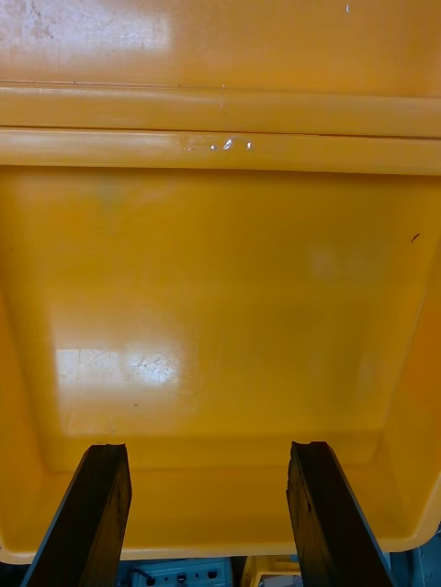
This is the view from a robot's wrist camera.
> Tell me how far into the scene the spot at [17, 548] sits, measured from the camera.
26.6 cm
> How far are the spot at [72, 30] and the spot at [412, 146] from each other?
17.9 cm
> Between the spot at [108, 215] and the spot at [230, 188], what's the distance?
7.8 cm
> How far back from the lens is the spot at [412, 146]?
15.6 cm
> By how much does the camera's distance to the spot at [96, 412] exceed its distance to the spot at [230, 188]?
6.8 cm
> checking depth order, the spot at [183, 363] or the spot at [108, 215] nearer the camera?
the spot at [108, 215]
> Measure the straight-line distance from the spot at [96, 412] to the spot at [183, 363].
8.6 cm
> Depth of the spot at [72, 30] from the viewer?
18.6 cm
